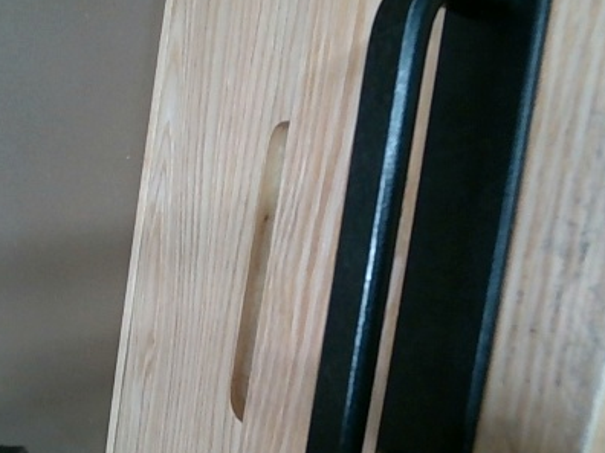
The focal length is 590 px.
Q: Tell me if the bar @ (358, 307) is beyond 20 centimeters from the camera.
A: no
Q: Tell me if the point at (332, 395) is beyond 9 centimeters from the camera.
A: yes
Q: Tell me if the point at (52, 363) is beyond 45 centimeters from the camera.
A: no
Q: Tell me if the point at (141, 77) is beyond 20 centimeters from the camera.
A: yes
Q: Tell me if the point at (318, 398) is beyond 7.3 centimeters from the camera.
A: yes
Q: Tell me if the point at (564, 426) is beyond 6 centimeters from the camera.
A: yes
